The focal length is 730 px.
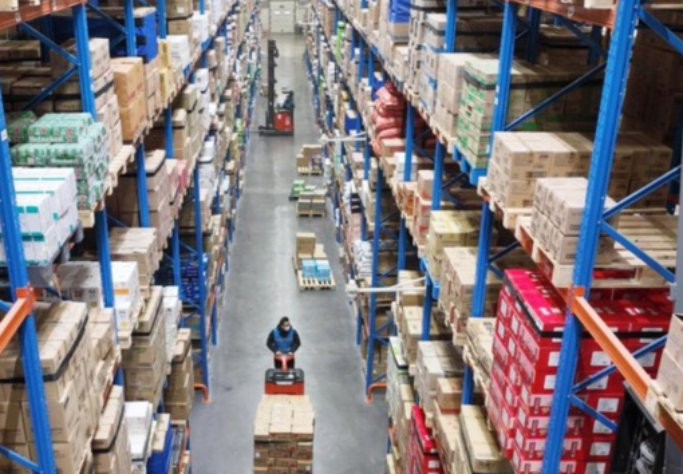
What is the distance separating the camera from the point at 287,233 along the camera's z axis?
58.9ft

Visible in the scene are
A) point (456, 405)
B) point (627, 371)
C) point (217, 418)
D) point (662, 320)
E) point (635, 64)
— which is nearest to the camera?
point (627, 371)

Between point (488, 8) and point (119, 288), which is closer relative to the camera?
point (119, 288)

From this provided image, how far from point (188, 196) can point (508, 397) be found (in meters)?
7.26

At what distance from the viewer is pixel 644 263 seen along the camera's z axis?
4.35 m

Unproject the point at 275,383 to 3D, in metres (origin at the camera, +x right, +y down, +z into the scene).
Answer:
(-0.96, 2.11, 10.41)

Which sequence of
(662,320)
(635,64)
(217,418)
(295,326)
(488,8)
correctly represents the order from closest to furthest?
(662,320) < (635,64) < (488,8) < (217,418) < (295,326)

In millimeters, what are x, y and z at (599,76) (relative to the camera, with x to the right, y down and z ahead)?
(2007, -1244, 6093)

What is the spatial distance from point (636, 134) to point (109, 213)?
5305mm

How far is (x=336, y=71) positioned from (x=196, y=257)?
10886mm

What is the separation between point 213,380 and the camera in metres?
11.8

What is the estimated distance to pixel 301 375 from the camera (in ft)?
34.6

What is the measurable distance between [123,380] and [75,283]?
1.42m

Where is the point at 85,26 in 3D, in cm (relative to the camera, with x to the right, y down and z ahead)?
(-195, -160, 554)

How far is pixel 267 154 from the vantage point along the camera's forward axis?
24.1 m

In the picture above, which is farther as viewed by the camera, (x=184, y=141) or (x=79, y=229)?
(x=184, y=141)

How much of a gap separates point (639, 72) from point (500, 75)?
1.01 m

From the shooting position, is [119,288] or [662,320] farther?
[119,288]

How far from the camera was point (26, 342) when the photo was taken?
13.3ft

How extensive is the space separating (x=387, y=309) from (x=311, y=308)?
2797 millimetres

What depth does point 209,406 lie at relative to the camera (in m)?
11.2

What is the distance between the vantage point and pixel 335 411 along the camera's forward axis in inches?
441

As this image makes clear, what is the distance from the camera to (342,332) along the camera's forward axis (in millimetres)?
13451
